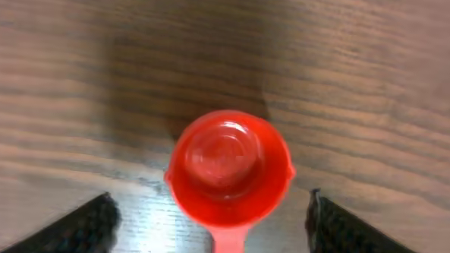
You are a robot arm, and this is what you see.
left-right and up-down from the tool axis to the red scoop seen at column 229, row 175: right by 10 millimeters; down by 24 millimeters
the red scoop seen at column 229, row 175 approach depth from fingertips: 51 millimeters
